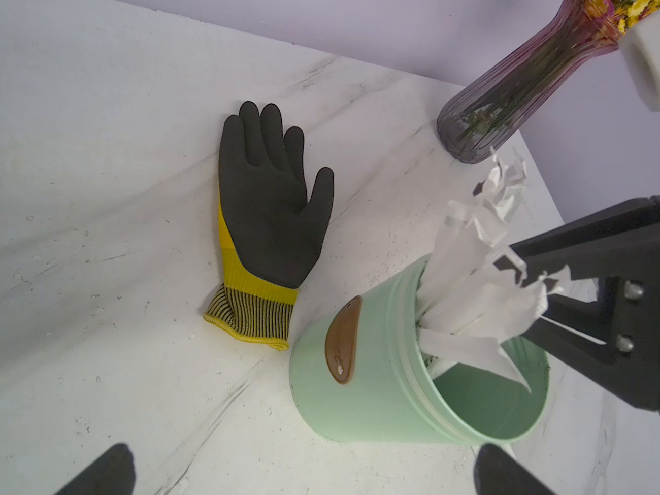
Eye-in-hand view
Query: Measure the gap from the fingertips to the mint-green storage container located at [385, 391]. I need it in cm. Round it. Just the number.
Result: 10
Query: 40 centimeters forward along the gripper axis — would that still leave it short of the black-and-yellow glove located at [270, 226]?
Result: No.
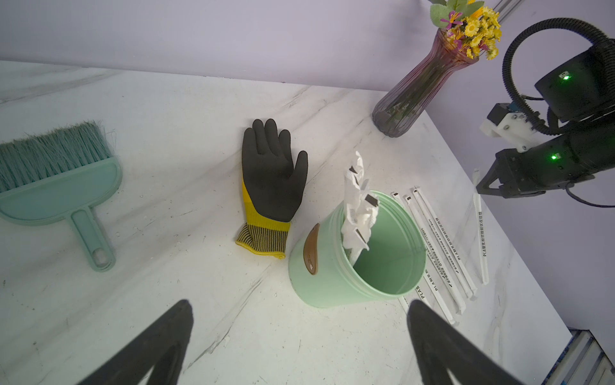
Query: Measure the gap from the fingertips to the green hand brush located at [61, 171]. I need it in cm. Round it. Just the number.
Result: 36
